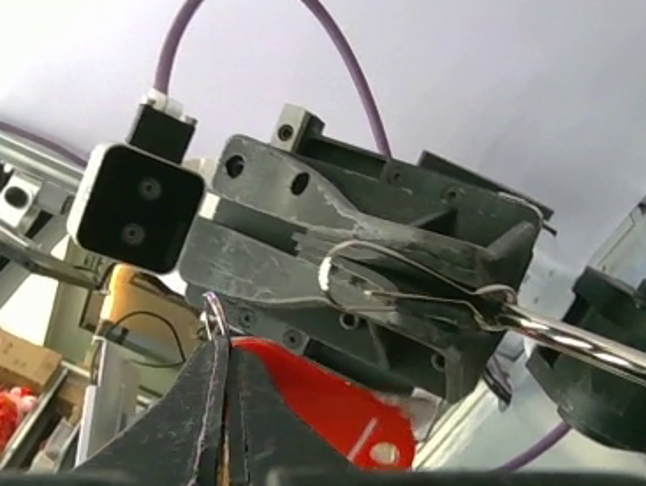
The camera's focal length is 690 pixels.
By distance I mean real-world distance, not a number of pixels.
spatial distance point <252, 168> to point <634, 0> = 48.3 centimetres
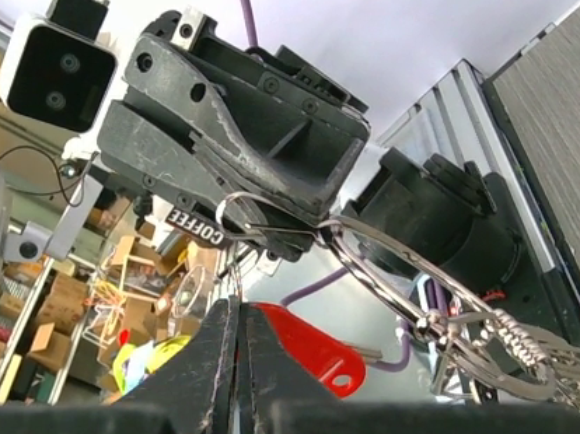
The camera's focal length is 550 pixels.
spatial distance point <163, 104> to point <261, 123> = 3.9 centimetres
